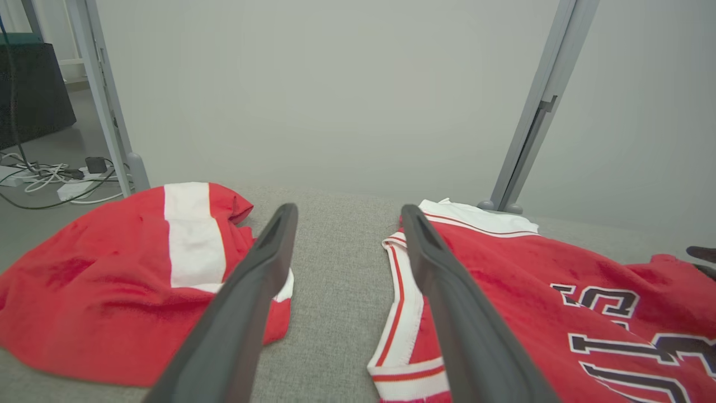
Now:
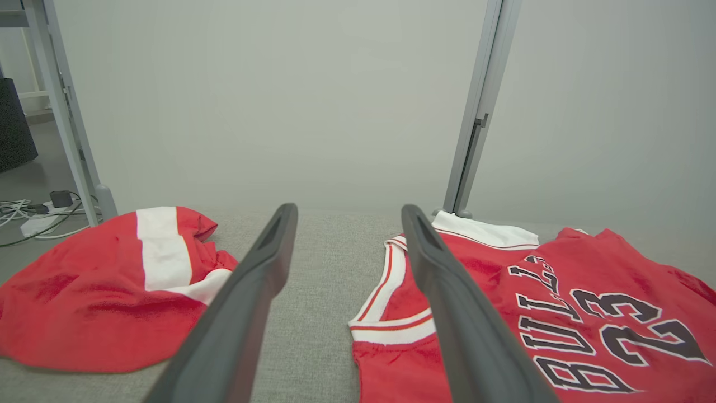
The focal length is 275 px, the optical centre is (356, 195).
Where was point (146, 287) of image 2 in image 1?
[172, 283]
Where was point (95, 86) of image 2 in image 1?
[128, 49]
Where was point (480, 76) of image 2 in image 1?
[552, 50]
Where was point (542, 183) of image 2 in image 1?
[609, 180]
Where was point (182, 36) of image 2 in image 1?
out of view
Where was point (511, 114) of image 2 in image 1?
[584, 97]
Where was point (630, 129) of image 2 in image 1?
out of view
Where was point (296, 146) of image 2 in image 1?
[334, 123]
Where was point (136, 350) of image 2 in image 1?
[158, 360]
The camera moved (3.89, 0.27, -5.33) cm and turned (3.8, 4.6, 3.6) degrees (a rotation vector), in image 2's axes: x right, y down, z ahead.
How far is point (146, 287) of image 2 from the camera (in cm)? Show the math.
Match in image 1: (172, 283)
Lens distortion: small
Corrected for the turn = (172, 283) rotated by (-3.8, -4.6, -3.6) degrees = (140, 323)
Disparity in y = 323 − 287 = 36 px
Pixels from centre = 323 − 195 = 128 px
Depth = (focal length × move down − pixels from centre × move ahead) / disparity = (275 × 0.27 − 128 × (-5.33)) / 36 = (74.25 − (-682.24)) / 36 = 756.49 / 36 = 21.0 cm
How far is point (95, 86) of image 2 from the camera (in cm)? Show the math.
Match in image 1: (128, 49)
Lens distortion: too large to triangulate
Depth by eye ≈ 65.1 cm
